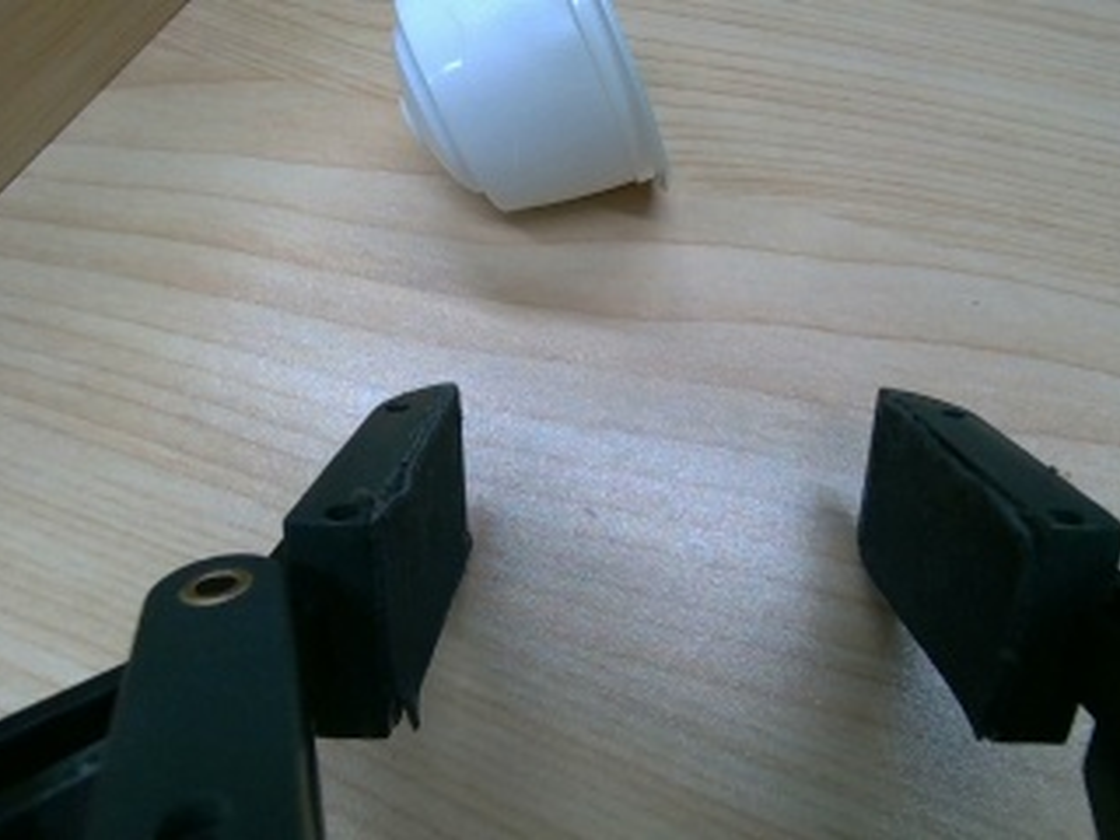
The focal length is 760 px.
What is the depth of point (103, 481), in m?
0.11
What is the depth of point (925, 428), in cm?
8.4
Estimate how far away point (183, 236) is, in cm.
13.5
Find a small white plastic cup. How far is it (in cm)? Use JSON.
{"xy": [526, 106], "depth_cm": 11.7}
